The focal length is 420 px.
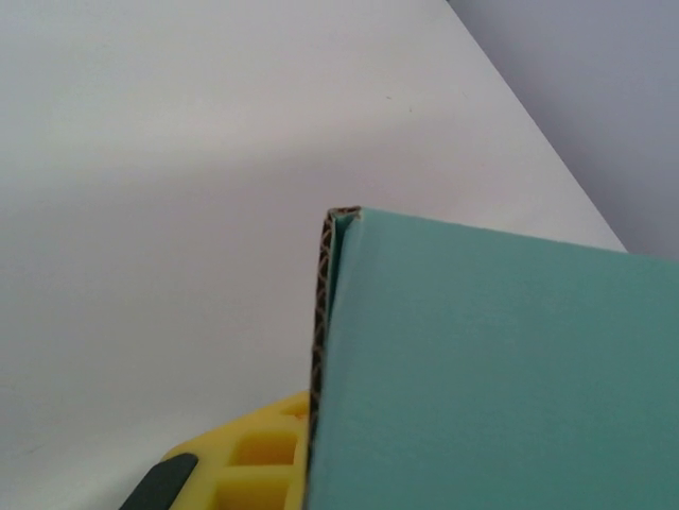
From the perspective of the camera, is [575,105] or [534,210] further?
[575,105]

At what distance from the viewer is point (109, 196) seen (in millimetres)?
211

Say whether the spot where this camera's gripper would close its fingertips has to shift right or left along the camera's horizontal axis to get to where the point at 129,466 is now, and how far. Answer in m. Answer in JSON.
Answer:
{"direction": "left", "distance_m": 0.084}

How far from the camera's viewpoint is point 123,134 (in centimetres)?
23.2

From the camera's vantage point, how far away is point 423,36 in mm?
534

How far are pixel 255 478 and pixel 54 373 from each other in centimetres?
14.6

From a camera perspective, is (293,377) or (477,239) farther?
(293,377)

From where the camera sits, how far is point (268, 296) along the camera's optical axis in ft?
0.769

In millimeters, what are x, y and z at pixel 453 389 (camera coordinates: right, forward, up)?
(16, 55, -18)

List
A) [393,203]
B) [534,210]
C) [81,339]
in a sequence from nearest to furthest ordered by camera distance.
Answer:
1. [81,339]
2. [393,203]
3. [534,210]

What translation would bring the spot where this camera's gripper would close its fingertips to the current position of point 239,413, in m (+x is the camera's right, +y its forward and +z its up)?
(-0.048, 0.103, -0.040)

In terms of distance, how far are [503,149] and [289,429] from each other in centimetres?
50.8

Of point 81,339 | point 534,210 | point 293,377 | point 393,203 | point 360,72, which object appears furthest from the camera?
point 534,210

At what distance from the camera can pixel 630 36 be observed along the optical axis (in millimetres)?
534

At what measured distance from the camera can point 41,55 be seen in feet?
0.743

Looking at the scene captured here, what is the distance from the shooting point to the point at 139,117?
24.2 cm

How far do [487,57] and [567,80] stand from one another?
0.391ft

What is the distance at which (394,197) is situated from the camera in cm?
34.1

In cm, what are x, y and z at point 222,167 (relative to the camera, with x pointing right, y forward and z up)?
(-7.1, 25.9, 5.4)

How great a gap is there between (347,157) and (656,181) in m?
0.479

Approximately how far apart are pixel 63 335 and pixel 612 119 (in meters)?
0.674

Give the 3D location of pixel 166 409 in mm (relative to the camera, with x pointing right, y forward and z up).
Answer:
(-74, 180, -67)

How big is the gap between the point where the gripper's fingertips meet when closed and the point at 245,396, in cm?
12.2

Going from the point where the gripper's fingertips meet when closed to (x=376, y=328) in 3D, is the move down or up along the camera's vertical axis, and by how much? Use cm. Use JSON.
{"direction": "up", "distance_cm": 2.4}

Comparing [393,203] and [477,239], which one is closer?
[477,239]

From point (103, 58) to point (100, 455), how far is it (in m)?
0.220

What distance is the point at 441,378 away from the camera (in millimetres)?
56
